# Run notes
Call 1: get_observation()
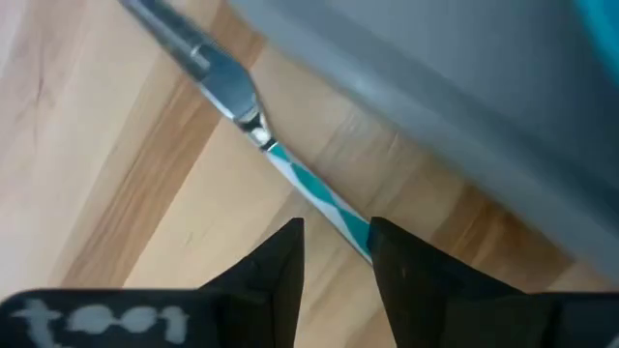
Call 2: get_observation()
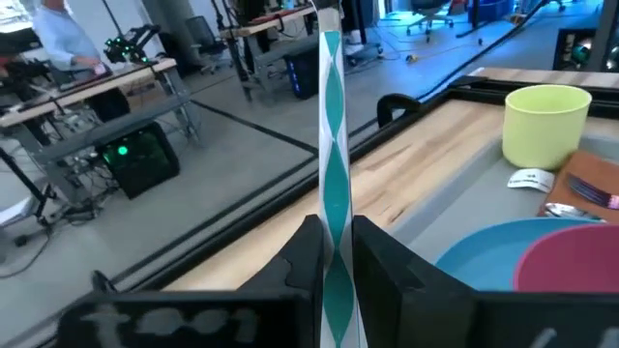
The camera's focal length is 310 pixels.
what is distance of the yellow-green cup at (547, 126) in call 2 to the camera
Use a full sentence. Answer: The distance from the camera to the yellow-green cup at (547, 126) in call 2 is 0.370 meters.
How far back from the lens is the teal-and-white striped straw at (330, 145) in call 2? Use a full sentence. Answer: Judging by eye, the teal-and-white striped straw at (330, 145) in call 2 is 0.100 meters from the camera.
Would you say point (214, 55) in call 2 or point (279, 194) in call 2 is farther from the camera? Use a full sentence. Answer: Of point (214, 55) in call 2 and point (279, 194) in call 2, the more remote from the camera is point (214, 55) in call 2.
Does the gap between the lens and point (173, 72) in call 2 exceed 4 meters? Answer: nope
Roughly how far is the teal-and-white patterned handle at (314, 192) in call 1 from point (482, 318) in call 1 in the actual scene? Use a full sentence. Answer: The teal-and-white patterned handle at (314, 192) in call 1 and point (482, 318) in call 1 sit about 0.075 meters from each other.
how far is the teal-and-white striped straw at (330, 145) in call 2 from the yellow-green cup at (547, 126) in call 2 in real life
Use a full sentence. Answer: Measured in 3D, the distance from the yellow-green cup at (547, 126) in call 2 to the teal-and-white striped straw at (330, 145) in call 2 is 0.388 meters.
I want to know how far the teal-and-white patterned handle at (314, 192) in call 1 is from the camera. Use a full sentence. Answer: The teal-and-white patterned handle at (314, 192) in call 1 is at a depth of 0.118 meters.
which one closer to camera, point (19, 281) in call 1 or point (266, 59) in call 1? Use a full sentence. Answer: Comparing point (19, 281) in call 1 with point (266, 59) in call 1, the nearer to the camera is point (266, 59) in call 1.
